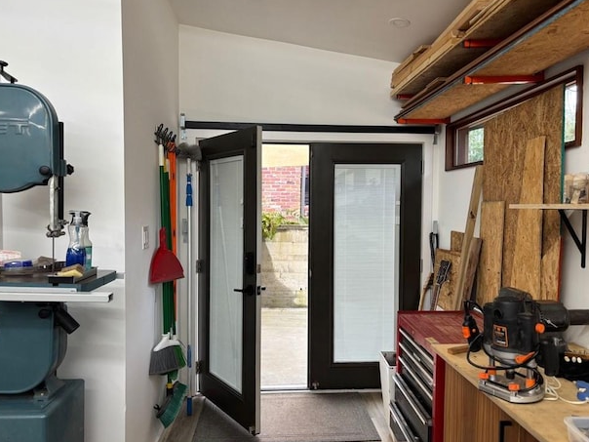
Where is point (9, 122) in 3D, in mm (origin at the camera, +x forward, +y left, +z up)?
(1435, 1022, 353)

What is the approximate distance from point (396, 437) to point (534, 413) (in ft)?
4.53

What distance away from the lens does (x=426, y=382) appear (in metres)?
1.99

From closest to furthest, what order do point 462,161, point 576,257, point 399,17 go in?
point 576,257 < point 399,17 < point 462,161

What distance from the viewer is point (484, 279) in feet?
7.83

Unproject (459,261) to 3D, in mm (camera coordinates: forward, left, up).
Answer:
(2680, -1123, -272)

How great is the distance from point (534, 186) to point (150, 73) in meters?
2.15

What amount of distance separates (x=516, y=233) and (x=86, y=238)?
206cm

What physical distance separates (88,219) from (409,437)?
1961 mm

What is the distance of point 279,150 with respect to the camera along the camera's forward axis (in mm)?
6353

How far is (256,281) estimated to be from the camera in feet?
8.37

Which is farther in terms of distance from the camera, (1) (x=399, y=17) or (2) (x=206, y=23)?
(2) (x=206, y=23)

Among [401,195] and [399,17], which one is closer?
[399,17]

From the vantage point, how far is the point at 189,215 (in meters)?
3.00

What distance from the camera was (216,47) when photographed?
309 centimetres

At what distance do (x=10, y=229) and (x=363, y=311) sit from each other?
247cm

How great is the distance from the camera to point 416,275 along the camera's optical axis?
3228 millimetres

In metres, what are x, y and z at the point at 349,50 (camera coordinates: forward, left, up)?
(3.05, -0.42, 1.31)

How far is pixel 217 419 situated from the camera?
2.88 m

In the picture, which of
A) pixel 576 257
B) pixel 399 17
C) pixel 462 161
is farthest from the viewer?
pixel 462 161

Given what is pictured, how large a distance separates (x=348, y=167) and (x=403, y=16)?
3.83 ft

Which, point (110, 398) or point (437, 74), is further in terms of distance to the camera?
point (437, 74)

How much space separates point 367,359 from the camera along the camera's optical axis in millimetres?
3265
